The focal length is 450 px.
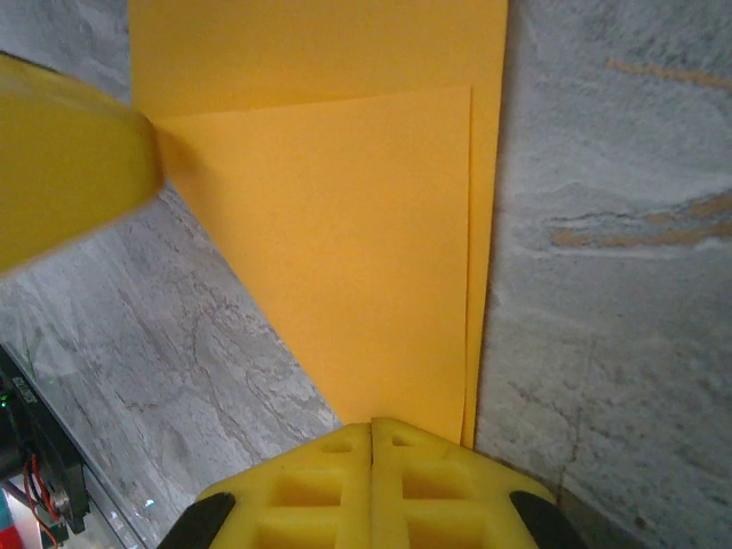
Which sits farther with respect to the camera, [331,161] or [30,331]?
[30,331]

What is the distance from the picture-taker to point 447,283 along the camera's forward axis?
72 mm

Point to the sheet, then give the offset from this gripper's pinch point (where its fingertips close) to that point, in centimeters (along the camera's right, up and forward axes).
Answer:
(344, 253), offset (-0.5, 3.9, -0.9)

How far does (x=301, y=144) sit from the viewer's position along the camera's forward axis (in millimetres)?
86

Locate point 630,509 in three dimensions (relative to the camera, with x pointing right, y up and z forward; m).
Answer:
(0.038, -0.034, 0.064)

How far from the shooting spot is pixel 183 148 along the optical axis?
0.384 feet

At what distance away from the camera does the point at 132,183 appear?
81 millimetres

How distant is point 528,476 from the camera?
0.241ft

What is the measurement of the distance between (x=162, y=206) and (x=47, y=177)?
0.069 metres

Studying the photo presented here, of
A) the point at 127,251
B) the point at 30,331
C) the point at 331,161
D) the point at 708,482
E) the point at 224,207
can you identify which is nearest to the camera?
the point at 708,482

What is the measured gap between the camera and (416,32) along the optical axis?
66 mm

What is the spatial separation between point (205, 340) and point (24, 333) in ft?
0.885

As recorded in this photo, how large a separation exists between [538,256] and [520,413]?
26mm

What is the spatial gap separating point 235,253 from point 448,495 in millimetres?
72

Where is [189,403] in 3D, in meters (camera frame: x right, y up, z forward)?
(-0.063, -0.045, 0.157)

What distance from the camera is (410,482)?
0.071m

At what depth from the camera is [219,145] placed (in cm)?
10.5

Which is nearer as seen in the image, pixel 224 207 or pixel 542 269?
pixel 542 269
